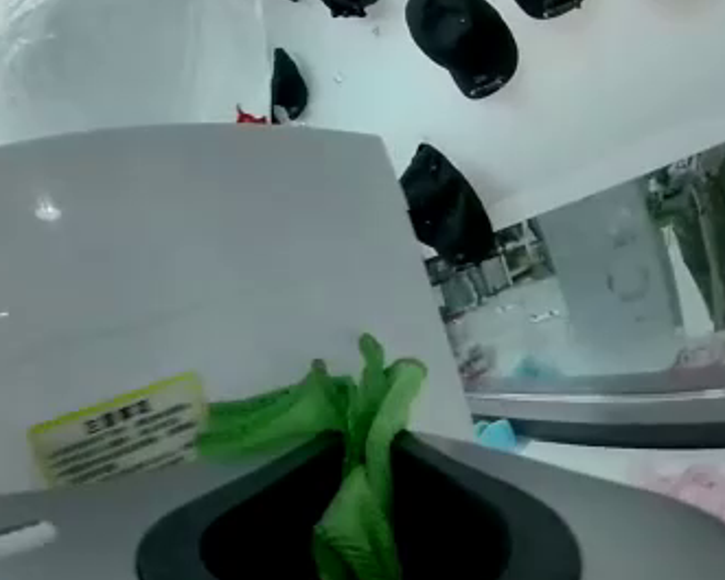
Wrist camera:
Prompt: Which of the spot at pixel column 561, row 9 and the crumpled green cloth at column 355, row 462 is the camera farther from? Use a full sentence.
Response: From the camera's viewpoint, the farther of the spot at pixel column 561, row 9 and the crumpled green cloth at column 355, row 462 is the spot at pixel column 561, row 9.

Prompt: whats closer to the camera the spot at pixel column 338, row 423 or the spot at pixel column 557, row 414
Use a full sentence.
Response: Comparing the spot at pixel column 338, row 423 and the spot at pixel column 557, row 414, the smaller distance from the camera belongs to the spot at pixel column 338, row 423.

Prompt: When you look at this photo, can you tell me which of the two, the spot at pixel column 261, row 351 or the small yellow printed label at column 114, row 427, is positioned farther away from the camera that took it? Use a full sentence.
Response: When the spot at pixel column 261, row 351 and the small yellow printed label at column 114, row 427 are compared by camera distance, the farther is the spot at pixel column 261, row 351.

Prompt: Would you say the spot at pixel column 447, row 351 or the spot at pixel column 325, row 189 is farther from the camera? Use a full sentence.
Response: From the camera's viewpoint, the farther of the spot at pixel column 447, row 351 and the spot at pixel column 325, row 189 is the spot at pixel column 447, row 351.

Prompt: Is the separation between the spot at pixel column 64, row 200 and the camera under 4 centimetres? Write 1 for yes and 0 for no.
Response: 0

